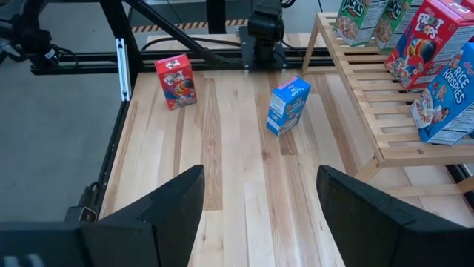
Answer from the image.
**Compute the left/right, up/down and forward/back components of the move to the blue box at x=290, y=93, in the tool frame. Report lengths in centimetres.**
right by 9.3, down by 3.4, forward by 38.4

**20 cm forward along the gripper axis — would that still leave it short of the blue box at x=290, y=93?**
Yes

